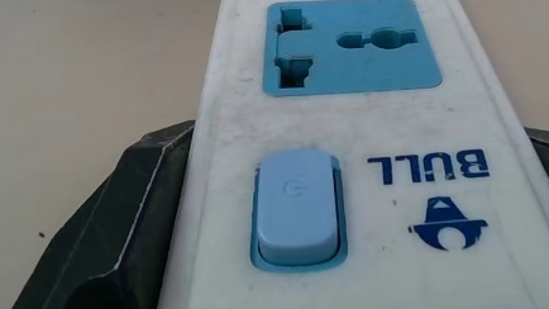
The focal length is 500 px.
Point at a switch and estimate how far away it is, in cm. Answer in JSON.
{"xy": [297, 212], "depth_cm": 6.6}
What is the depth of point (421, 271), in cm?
6.3
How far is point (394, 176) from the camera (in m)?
0.073
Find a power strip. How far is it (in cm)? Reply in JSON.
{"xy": [371, 208], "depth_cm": 7.0}
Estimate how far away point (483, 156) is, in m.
0.074
